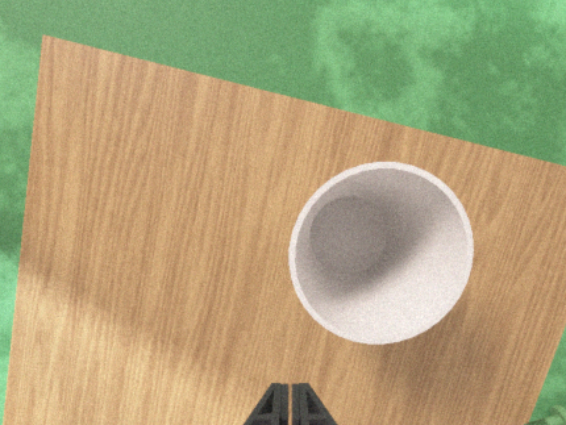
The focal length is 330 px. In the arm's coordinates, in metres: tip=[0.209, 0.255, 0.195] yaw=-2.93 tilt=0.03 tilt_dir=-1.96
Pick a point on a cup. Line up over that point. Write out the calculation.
Cup: pixel (381, 253)
Spot straight below the gripper: (286, 268)
Offset right in the picture ≈ 0.071 m
Offset up in the picture ≈ 0.012 m
Picture right, in the arm's axes = (cos(yaw), sin(yaw)) = (cos(-2.93), sin(-2.93)) = (-0.978, -0.210)
Picture up, in the arm's axes = (-sin(yaw), cos(yaw)) = (0.210, -0.978)
Move = offset right * picture right + offset up * picture up = 0.071 * (-0.978, -0.210) + 0.012 * (0.210, -0.978) = (-0.067, -0.027) m
New position = tip + move = (0.209, 0.255) + (-0.067, -0.027) = (0.142, 0.228) m
Distance to move = sqrt((-0.067)^2 + (-0.027)^2) = 0.072 m
Lined up to begin with (within 0.02 m)? 0.072 >= 0.02, so no
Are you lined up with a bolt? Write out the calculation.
Bolt: pixel (552, 420)
Spot straight below the gripper: (286, 268)
Offset right in the picture ≈ 0.213 m
Offset up in the picture ≈ -0.123 m
Picture right, in the arm's axes = (cos(yaw), sin(yaw)) = (cos(-2.93), sin(-2.93)) = (-0.978, -0.210)
Picture up, in the arm's axes = (-sin(yaw), cos(yaw)) = (0.210, -0.978)
Move = offset right * picture right + offset up * picture up = 0.213 * (-0.978, -0.210) + (-0.123) * (0.210, -0.978) = (-0.234, 0.076) m
New position = tip + move = (0.209, 0.255) + (-0.234, 0.076) = (-0.025, 0.331) m
Distance to move = sqrt((-0.234)^2 + 0.076^2) = 0.246 m
Lined up (within 0.02 m)? 0.246 >= 0.02, so no
